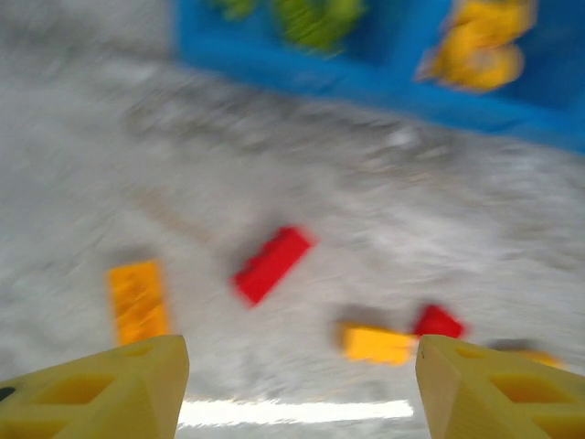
Q1. If the box drawn around the yellow brick seen at (x=378, y=345) is expanded until it covers the red block seen at (x=279, y=255) too, which vertical edge of the box stays where it was, the right or left one?
A1. right

Q2. Turning the image 90 degrees clockwise, in which half would the blue bin seen at (x=539, y=109) land, top or bottom?
A2. bottom

Q3. Turn this photo 90° to the right: does the red block seen at (x=279, y=255) end up above or below the yellow brick seen at (x=378, y=345)?
A3. above

Q4. Suppose a robot drags the blue bin seen at (x=539, y=109) a little to the left. Relative to the image, is that toward the centre or away from the centre?
A4. toward the centre

